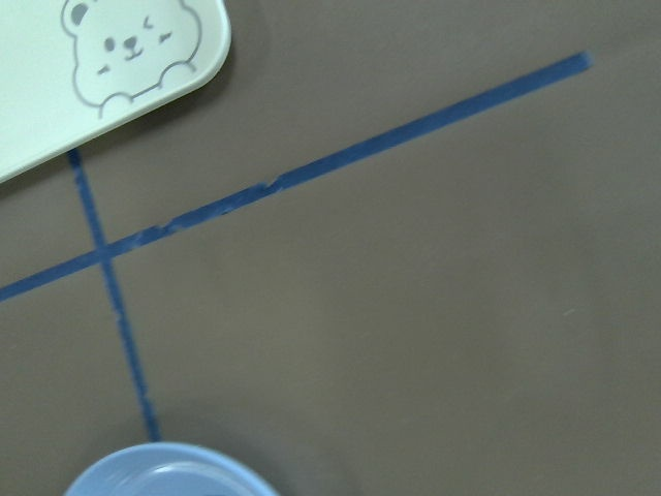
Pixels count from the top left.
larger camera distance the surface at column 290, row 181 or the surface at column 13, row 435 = the surface at column 13, row 435
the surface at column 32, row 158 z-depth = 33.7 cm
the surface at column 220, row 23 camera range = 30.1 cm
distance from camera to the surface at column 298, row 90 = 29.4 cm
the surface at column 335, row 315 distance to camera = 29.4 cm
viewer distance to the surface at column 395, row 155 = 28.2 cm
